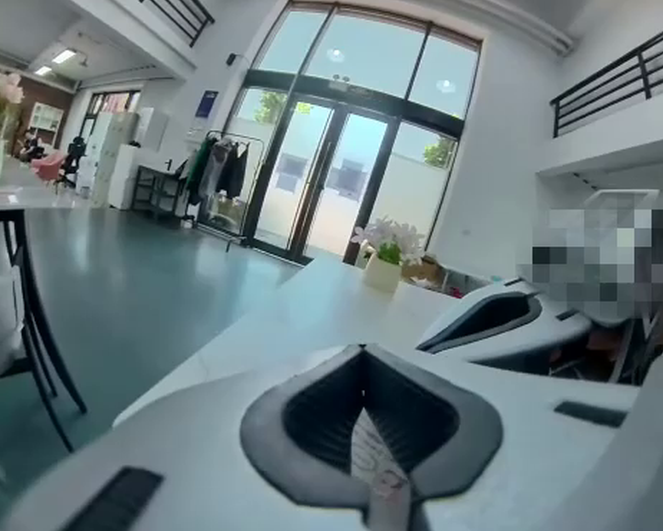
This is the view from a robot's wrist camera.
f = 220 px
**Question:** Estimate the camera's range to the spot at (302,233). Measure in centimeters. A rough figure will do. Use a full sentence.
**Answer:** In this image, the depth of the spot at (302,233) is roughly 314 centimeters.

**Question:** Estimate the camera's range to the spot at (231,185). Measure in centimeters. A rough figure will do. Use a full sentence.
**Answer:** In this image, the depth of the spot at (231,185) is roughly 276 centimeters.

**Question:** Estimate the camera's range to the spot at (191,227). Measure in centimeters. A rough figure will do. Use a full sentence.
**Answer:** In this image, the depth of the spot at (191,227) is roughly 316 centimeters.

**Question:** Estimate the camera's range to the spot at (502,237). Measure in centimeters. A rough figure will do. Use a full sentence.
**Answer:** In this image, the depth of the spot at (502,237) is roughly 239 centimeters.

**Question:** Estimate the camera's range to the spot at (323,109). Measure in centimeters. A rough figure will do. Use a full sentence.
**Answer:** In this image, the depth of the spot at (323,109) is roughly 275 centimeters.

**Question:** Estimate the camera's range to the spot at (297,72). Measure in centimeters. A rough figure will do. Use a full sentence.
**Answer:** In this image, the depth of the spot at (297,72) is roughly 262 centimeters.

